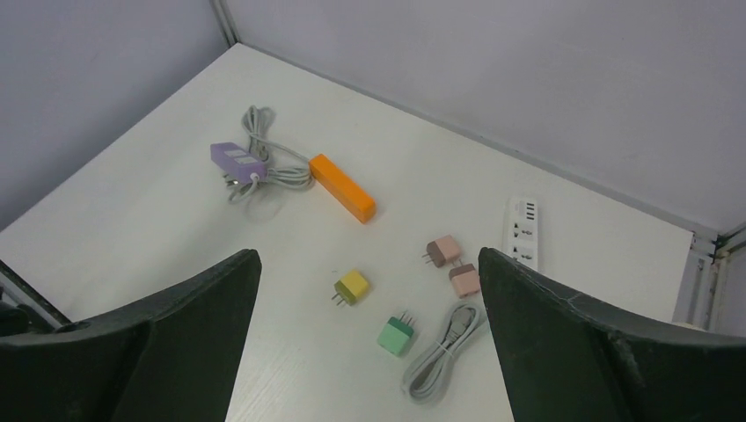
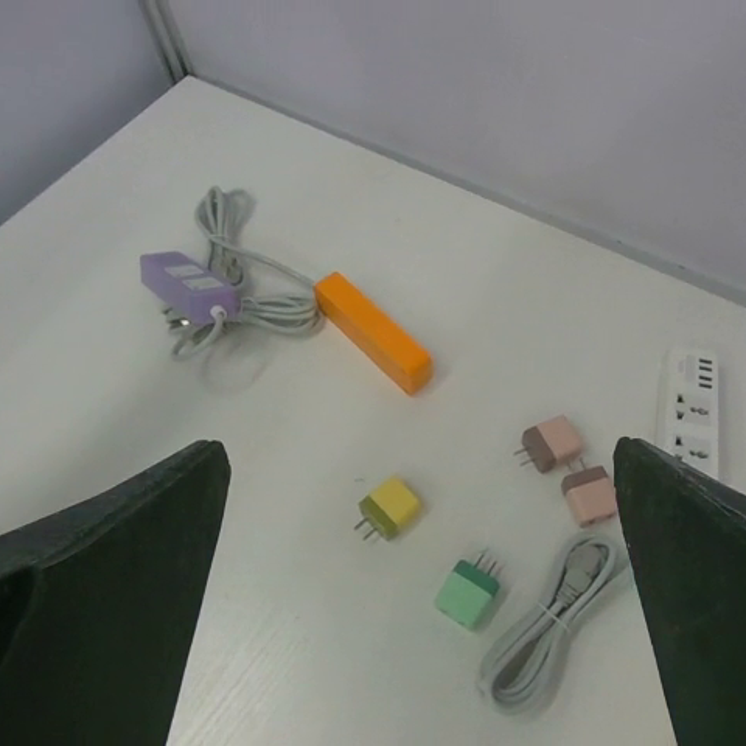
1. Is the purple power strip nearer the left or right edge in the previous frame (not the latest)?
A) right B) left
B
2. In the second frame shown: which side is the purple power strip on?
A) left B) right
A
